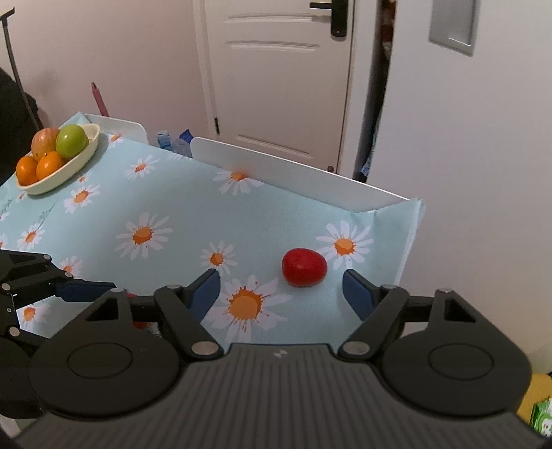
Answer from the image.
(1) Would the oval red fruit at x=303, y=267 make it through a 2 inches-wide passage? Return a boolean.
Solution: True
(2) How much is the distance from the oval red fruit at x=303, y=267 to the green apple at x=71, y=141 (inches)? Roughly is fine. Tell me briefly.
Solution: roughly 15 inches
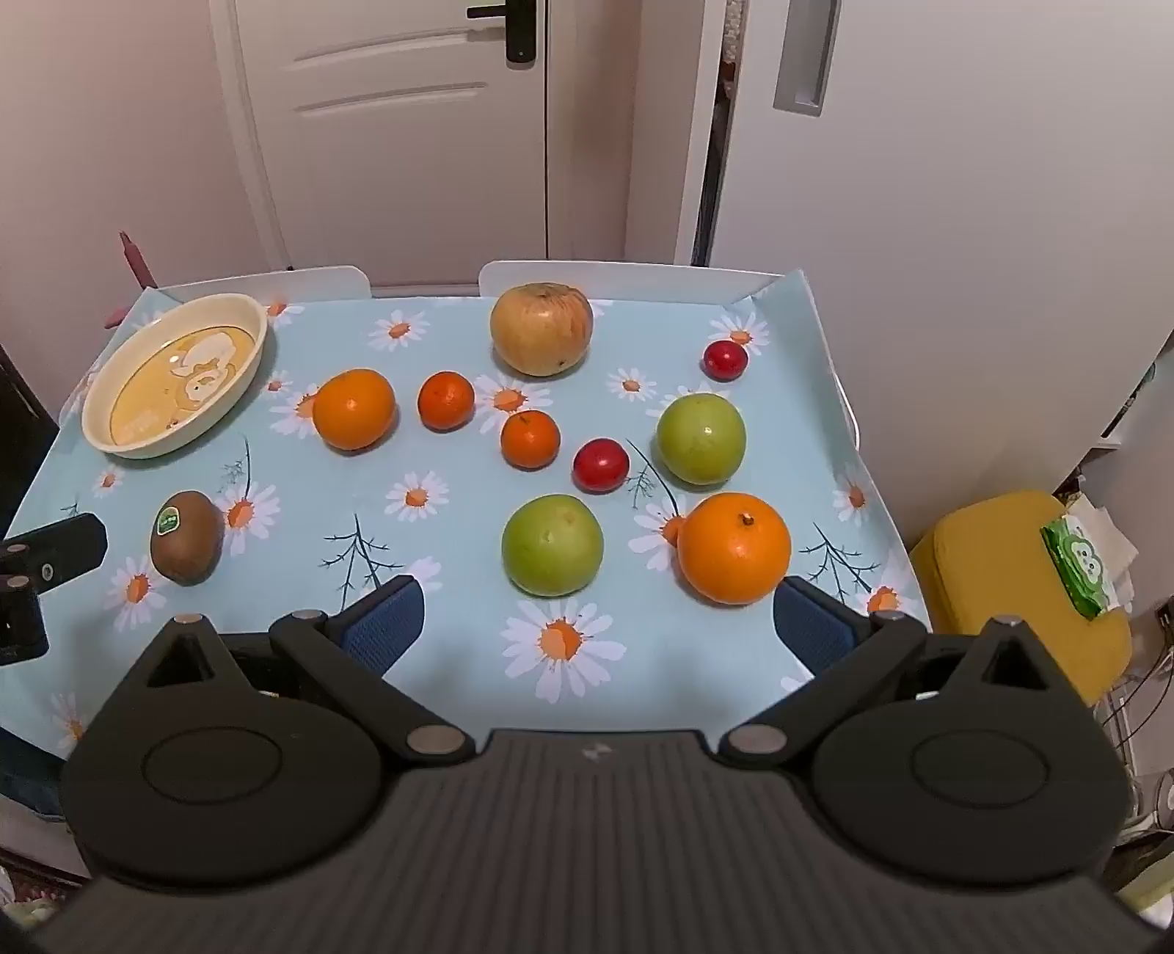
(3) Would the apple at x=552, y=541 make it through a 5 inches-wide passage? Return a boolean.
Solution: True
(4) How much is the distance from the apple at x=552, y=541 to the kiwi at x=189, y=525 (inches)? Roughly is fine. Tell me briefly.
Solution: roughly 9 inches
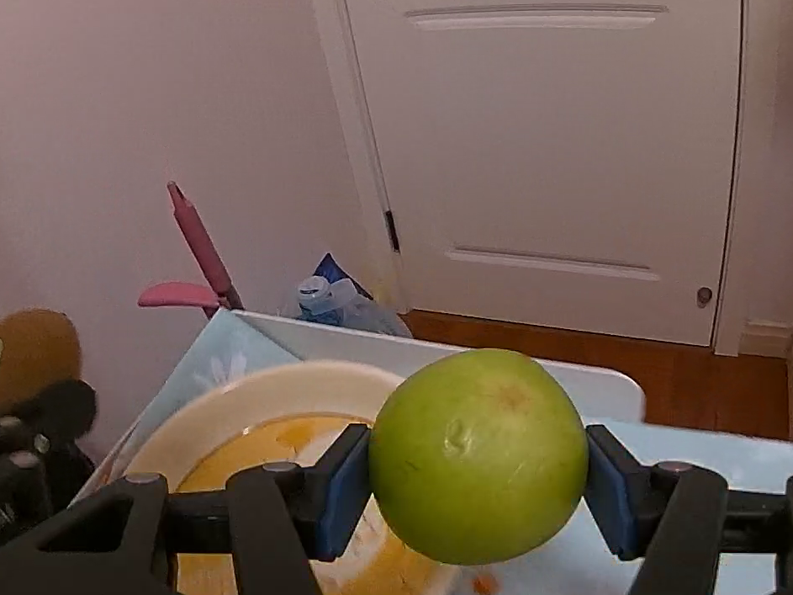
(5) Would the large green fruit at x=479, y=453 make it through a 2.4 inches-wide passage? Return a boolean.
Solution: True
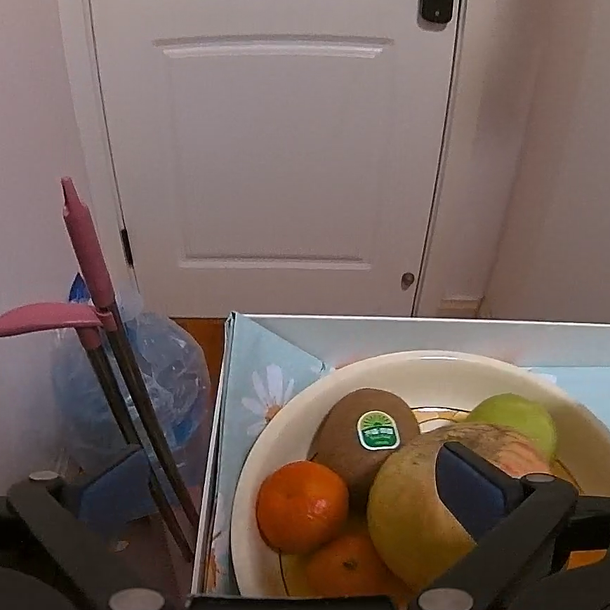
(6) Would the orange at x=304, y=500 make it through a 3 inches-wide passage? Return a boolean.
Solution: True
